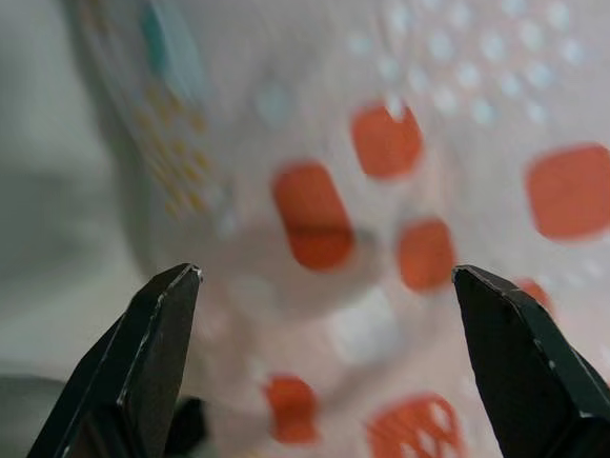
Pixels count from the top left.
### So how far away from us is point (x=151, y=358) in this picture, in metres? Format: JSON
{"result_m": 0.078}

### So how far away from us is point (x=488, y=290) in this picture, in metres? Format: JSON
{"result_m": 0.096}

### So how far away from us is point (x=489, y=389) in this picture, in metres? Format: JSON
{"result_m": 0.092}

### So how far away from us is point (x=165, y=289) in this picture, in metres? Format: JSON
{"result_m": 0.090}

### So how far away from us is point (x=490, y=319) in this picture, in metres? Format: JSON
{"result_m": 0.094}

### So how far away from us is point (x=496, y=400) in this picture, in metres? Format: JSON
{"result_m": 0.089}

